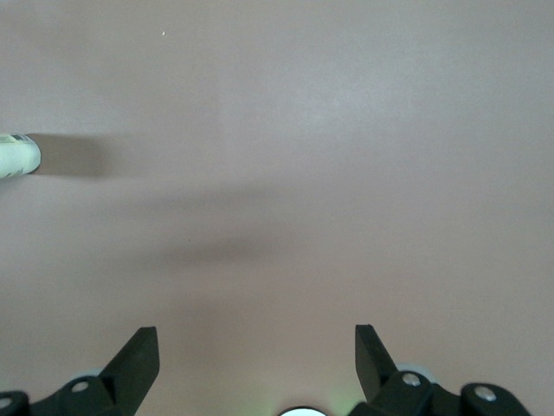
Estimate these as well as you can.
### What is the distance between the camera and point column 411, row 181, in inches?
Point column 411, row 181 sits about 23.8in away.

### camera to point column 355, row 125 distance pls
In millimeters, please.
About 585mm from the camera.

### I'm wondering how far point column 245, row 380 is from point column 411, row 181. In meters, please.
About 0.521m apart.

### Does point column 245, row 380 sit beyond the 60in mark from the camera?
No

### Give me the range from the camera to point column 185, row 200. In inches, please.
Roughly 24.4in.

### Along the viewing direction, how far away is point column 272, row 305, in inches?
Somewhere near 26.0in.

